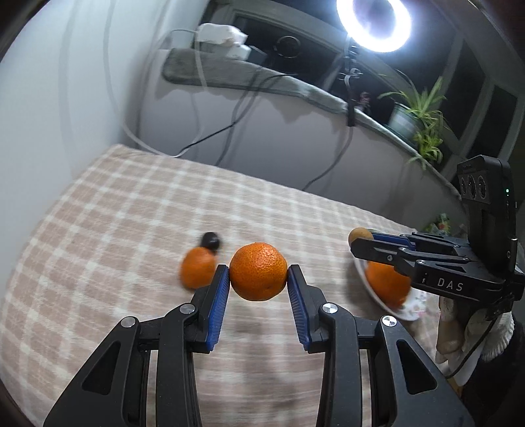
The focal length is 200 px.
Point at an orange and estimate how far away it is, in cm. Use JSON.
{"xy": [258, 267], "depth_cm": 10.6}
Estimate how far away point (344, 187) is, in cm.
56.6
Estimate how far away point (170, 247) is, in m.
0.200
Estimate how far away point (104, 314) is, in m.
0.120
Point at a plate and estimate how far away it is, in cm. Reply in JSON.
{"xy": [414, 306], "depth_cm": 22.0}
